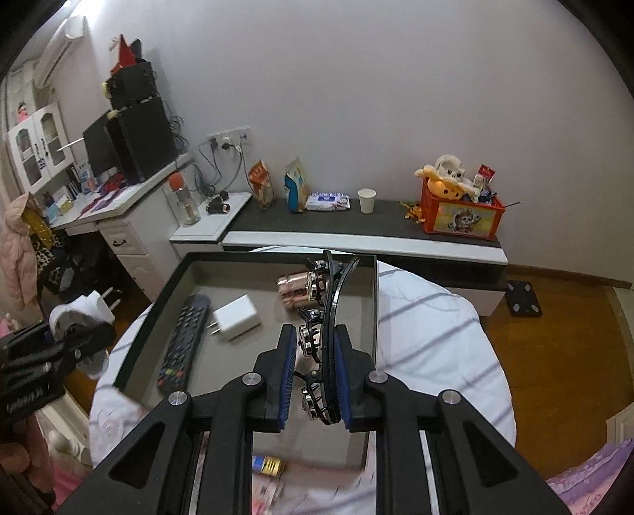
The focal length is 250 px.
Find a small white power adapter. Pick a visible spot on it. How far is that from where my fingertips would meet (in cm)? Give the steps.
Where the fingertips would meet: at (314, 339), depth ≈ 12.9 cm
Small white power adapter: at (236, 322), depth ≈ 28.3 cm
Forward = object depth − fingertip depth = 28.3 − 12.9 = 15.4 cm
Right of the fingertips ≈ -9.3 cm
Down from the fingertips ≈ 2.5 cm
Total distance = √(forward² + right² + down²) = √(15.4² + (-9.3)² + 2.5²) = 18.2 cm
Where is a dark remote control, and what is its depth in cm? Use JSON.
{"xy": [182, 342], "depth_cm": 27.5}
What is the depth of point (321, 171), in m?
1.062
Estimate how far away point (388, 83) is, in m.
0.710
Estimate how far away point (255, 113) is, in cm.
90.8
